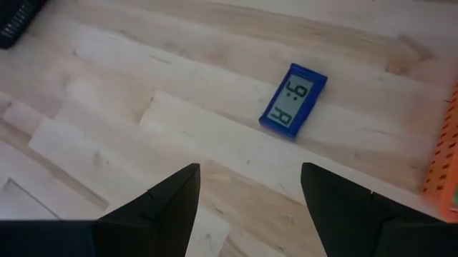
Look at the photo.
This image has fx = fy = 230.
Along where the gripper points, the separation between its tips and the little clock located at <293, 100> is 10.0 centimeters.
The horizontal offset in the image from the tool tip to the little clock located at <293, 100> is 4.3 centimeters to the right.
